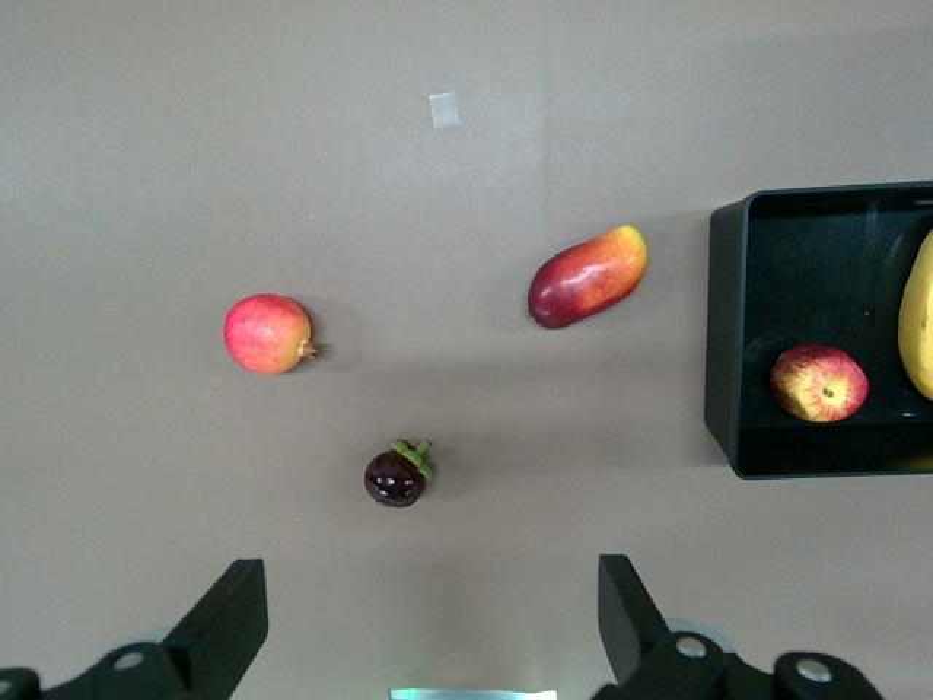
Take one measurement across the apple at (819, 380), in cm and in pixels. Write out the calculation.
Actual size ≈ 7.1 cm
Opposite edges: (819, 344), (819, 422)
Size in the image = 422 - 344 = 78 px
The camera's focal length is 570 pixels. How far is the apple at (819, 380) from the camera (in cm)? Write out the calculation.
Distance = focal length · actual size / size in the image = 570 · 7.1 / 78 = 51.9 cm
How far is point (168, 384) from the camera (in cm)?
60.0
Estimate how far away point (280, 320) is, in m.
0.520
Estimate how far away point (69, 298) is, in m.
0.585
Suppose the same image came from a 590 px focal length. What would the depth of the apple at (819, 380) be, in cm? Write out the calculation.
Distance = focal length · actual size / size in the image = 590 · 7.1 / 78 = 53.7 cm
